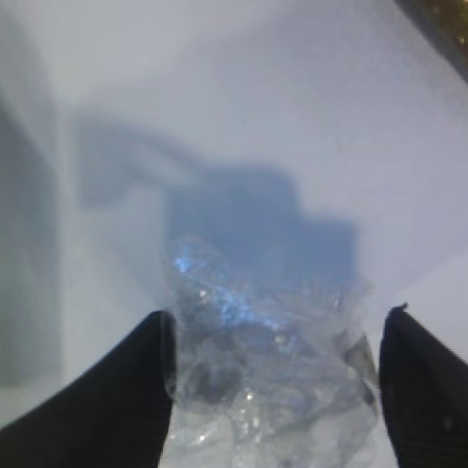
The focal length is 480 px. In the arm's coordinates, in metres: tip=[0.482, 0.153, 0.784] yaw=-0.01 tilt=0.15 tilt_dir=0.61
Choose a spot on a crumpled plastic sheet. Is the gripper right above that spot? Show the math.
Crumpled plastic sheet: at (269, 381)
Where the gripper would land: (277, 338)
Error right in the image ≈ -0.003 m
Error up in the image ≈ -0.009 m
Image right, in the arm's axes = (cos(yaw), sin(yaw)) = (cos(-0.01), sin(-0.01)) = (1.000, -0.010)
Image up, in the arm's axes = (-sin(yaw), cos(yaw)) = (0.010, 1.000)
Move = error right × image right + error up × image up = -0.003 × (1.000, -0.010) + (-0.009) × (0.010, 1.000) = (-0.003, -0.009) m
New position = tip + move = (0.482, 0.153) + (-0.003, -0.009) = (0.479, 0.144) m
Distance to move = √((-0.003)² + (-0.009)²) = 0.009 m
Lined up (within 0.02 m)? 0.009 < 0.02, so yes
